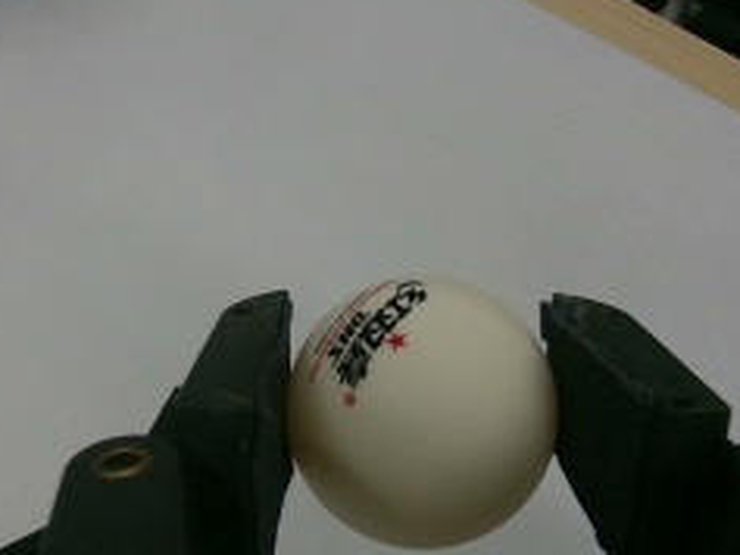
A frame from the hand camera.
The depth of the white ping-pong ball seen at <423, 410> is 0.084 metres.
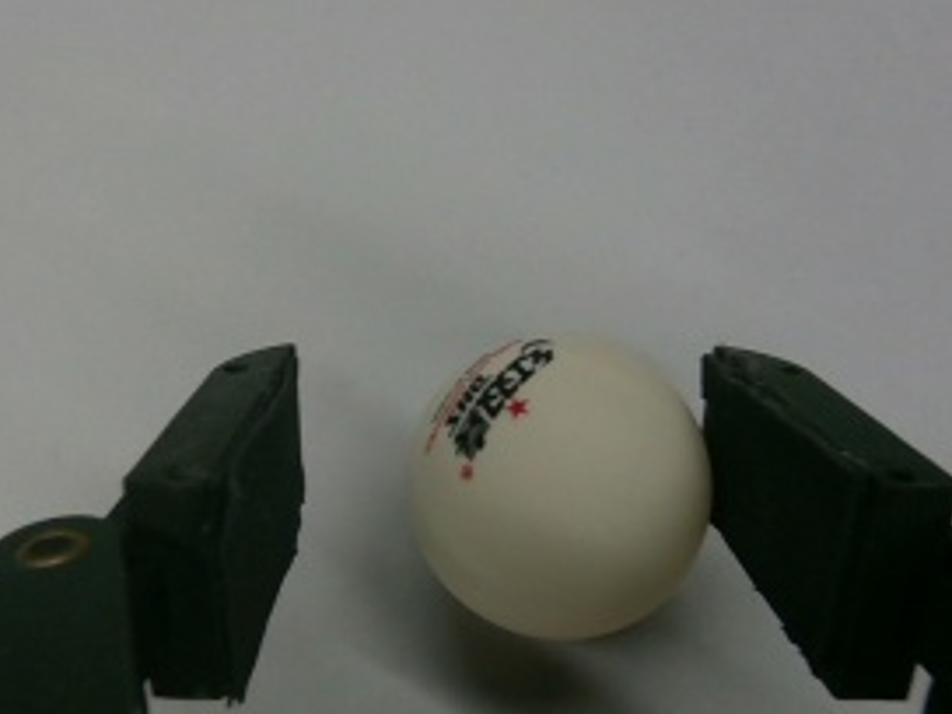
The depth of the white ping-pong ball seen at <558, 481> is 0.087 metres.
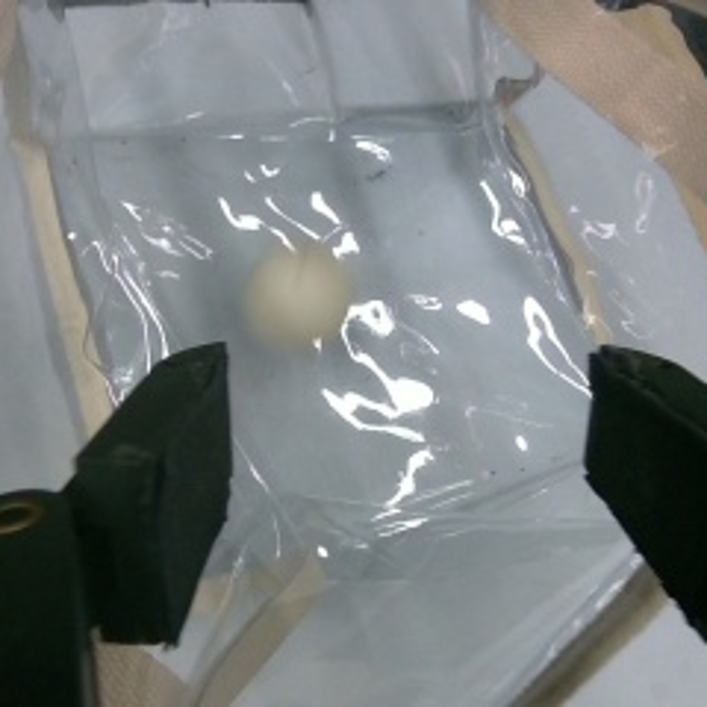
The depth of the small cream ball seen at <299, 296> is 0.290 metres.
